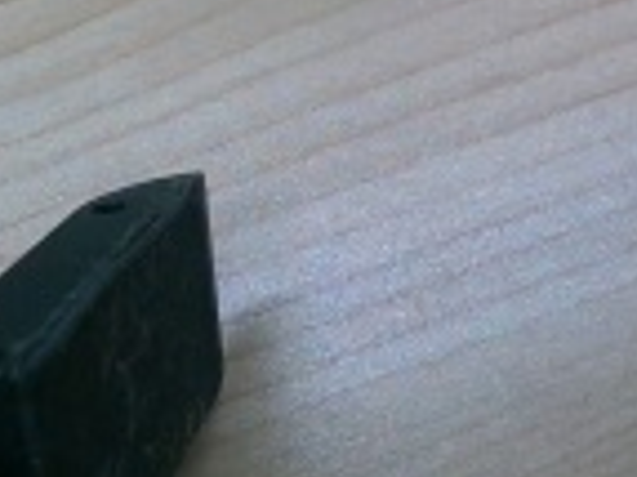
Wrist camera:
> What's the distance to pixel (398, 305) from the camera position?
0.107 m
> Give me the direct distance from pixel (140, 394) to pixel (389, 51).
0.061 m
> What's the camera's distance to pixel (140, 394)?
0.078 m
